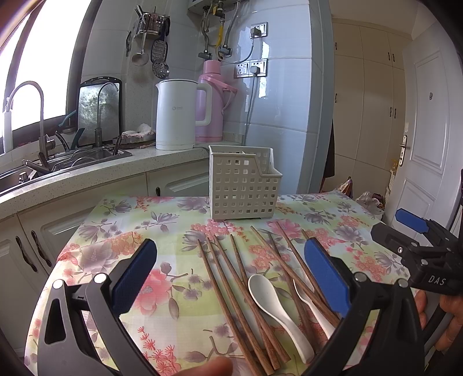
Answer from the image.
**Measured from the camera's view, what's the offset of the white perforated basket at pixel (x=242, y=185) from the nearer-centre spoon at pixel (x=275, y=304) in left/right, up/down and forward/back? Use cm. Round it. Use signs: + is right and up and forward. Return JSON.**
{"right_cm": -3, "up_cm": 16, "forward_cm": 16}

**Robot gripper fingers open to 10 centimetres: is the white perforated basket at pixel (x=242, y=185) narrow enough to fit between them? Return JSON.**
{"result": false}

